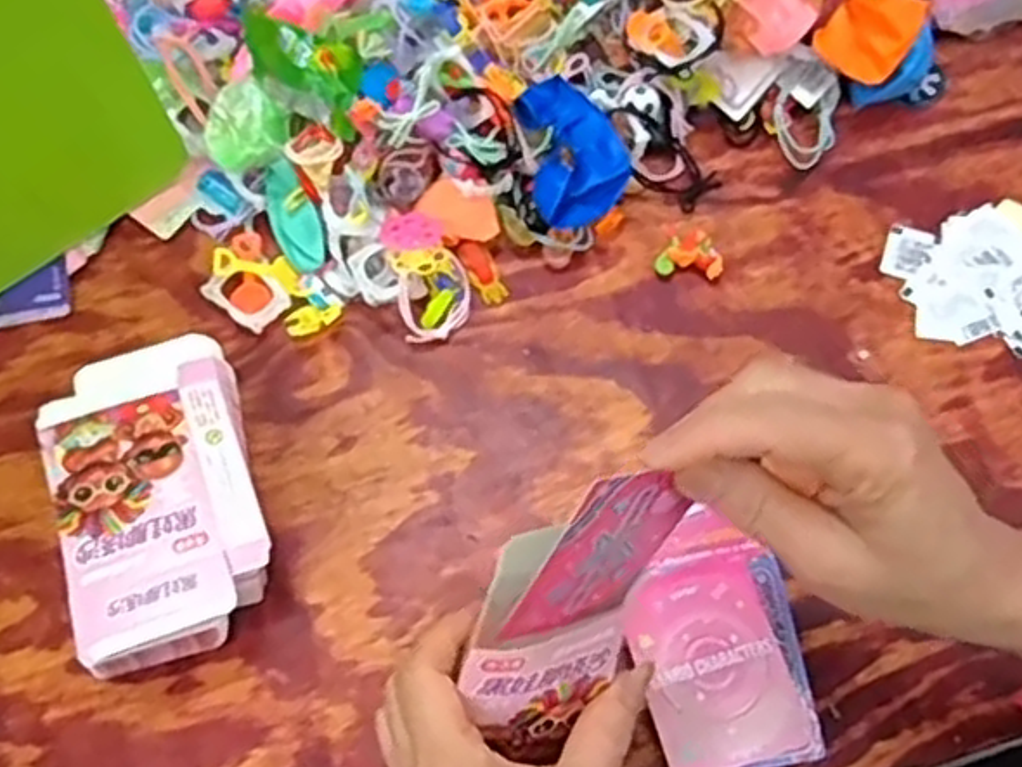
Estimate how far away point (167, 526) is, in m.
0.475
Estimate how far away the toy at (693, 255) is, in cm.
56.1
